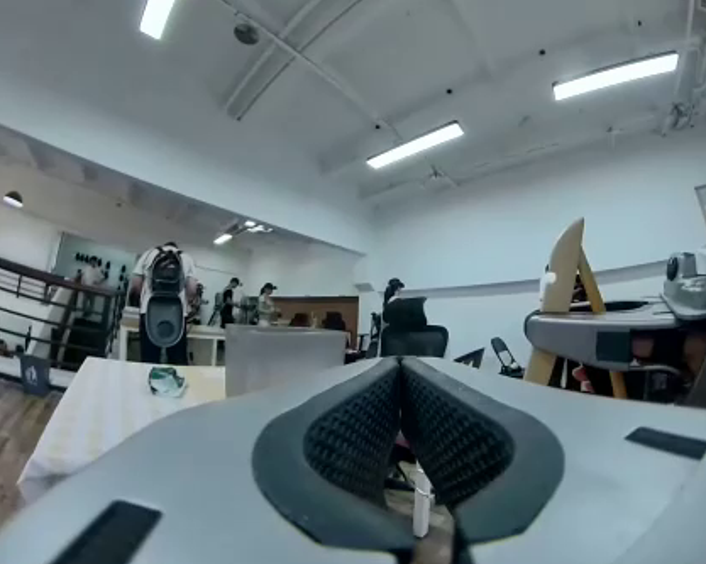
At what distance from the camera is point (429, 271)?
4265 millimetres

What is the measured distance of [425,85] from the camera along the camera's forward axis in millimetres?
2463

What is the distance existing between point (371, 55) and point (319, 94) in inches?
36.14

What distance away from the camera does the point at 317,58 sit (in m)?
2.226

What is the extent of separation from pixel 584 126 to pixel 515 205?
61.68 inches

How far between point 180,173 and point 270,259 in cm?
429.9

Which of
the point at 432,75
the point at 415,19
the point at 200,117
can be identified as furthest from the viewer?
the point at 200,117

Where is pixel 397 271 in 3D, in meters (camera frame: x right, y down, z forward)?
(0.805, -0.178, 4.698)

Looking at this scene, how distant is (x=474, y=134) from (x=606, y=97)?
1.950 metres

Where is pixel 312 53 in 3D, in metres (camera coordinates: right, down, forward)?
(-0.552, -2.451, 2.159)

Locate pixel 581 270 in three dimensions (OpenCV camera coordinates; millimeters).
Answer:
(169, -2, 148)

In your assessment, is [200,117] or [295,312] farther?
[295,312]

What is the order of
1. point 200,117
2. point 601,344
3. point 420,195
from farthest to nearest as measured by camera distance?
1. point 420,195
2. point 200,117
3. point 601,344

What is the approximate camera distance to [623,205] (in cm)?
219.2

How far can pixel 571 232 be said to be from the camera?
14.5cm

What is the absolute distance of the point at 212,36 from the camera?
2070 mm

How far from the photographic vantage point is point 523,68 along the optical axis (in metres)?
1.864

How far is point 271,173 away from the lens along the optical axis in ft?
12.157

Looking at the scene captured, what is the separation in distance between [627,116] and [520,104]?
1.604 m

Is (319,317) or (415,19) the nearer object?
(415,19)

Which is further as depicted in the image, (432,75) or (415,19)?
(432,75)

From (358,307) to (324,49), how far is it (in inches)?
172.97

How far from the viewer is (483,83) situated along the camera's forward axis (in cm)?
223.2
